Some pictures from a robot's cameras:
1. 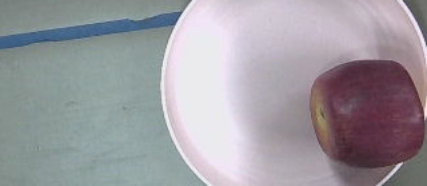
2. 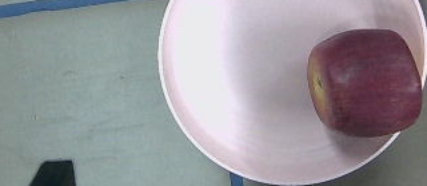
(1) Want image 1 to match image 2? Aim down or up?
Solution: down
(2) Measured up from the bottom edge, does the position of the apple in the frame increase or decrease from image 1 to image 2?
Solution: increase
